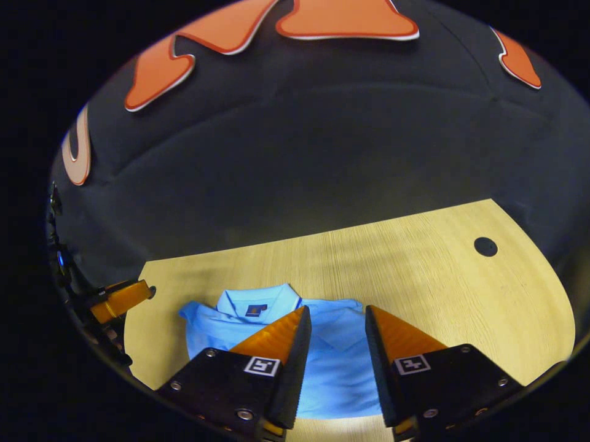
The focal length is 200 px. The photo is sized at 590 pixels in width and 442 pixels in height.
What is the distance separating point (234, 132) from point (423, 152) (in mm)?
261

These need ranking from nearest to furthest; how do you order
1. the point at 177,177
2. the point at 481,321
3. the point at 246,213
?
the point at 481,321 → the point at 177,177 → the point at 246,213

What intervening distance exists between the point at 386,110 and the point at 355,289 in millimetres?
296

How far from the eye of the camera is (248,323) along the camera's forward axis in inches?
11.19

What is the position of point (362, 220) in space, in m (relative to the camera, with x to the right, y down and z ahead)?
(0.134, -0.002, 0.373)

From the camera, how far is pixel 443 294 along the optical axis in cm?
21.6

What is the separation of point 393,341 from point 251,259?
36.8 centimetres

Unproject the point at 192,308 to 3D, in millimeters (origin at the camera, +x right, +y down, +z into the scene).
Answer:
(-219, 193, 324)

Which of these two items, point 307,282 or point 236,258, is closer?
point 307,282

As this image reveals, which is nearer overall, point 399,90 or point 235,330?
point 399,90

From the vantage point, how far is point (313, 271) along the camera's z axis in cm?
34.2

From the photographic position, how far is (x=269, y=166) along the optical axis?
0.26 m

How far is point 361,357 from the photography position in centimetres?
18.8

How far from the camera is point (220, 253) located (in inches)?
18.23

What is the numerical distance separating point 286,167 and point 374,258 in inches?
8.94

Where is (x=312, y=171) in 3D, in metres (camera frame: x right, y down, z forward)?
(0.023, -0.080, 0.273)

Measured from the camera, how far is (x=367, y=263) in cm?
31.6

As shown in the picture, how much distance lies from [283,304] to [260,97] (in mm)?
327

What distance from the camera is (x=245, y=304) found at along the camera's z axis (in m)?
0.32

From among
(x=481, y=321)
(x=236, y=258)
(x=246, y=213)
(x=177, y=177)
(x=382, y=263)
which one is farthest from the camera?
(x=236, y=258)

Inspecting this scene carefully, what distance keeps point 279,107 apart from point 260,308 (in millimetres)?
336

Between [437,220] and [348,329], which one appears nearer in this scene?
[348,329]

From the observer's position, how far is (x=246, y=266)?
1.325 feet
